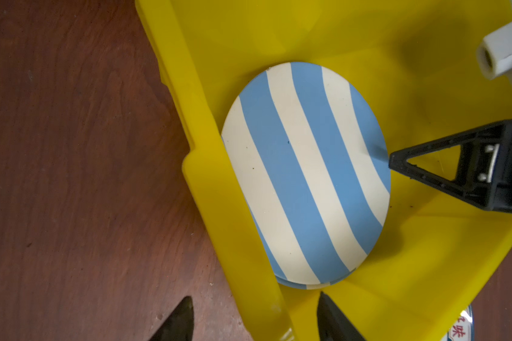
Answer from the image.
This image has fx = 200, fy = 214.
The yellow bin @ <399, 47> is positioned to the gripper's right.
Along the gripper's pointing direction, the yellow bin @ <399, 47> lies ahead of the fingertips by 0.284 m.
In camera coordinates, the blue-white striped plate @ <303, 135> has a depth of 0.203 m.
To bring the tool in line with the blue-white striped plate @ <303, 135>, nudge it right.
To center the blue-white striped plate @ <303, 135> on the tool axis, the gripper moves 0.048 m right and 0.041 m up.
